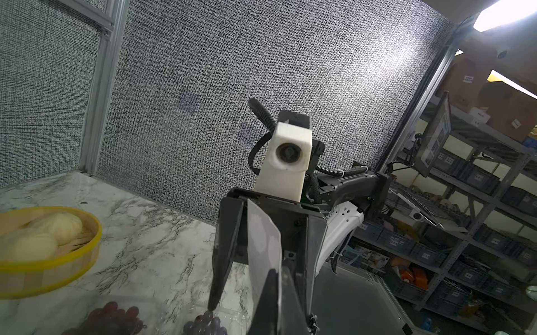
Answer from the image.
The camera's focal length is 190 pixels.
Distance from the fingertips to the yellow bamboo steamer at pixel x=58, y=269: 44.6 cm.
